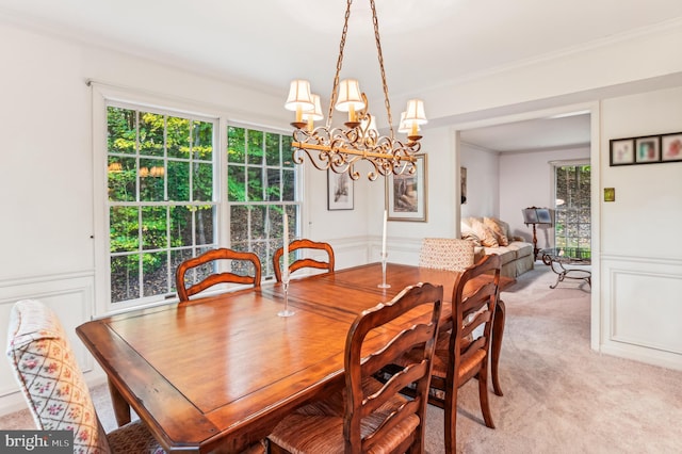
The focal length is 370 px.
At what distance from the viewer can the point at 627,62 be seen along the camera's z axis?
264 cm

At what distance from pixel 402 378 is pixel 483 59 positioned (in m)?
2.74

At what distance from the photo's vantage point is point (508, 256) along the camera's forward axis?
5840 millimetres

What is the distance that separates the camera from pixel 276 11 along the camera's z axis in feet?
7.34

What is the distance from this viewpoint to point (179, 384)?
1063mm

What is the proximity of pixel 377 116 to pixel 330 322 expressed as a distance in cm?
315

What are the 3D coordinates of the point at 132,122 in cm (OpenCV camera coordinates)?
(-164, -83, 290)

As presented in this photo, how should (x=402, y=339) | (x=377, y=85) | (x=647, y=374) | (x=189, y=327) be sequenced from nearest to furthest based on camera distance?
1. (x=402, y=339)
2. (x=189, y=327)
3. (x=647, y=374)
4. (x=377, y=85)

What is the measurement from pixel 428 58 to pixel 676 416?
115 inches

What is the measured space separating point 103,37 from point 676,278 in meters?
4.58

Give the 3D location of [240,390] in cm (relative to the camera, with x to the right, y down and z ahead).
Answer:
(-28, 46, 103)

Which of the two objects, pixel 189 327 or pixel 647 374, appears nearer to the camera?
pixel 189 327

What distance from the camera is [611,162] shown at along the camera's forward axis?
3068 millimetres

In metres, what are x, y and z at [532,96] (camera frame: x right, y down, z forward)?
(1.60, -1.09, 3.08)

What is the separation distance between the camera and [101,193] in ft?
8.77

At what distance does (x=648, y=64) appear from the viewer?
2.56m

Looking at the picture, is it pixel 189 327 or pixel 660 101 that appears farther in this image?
pixel 660 101

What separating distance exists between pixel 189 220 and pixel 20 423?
1715 mm

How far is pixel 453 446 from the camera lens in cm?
177

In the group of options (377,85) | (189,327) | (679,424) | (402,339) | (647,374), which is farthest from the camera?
(377,85)

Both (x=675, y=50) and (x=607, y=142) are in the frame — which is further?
(x=607, y=142)

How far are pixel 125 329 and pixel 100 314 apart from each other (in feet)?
4.95

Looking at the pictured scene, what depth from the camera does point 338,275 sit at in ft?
8.48
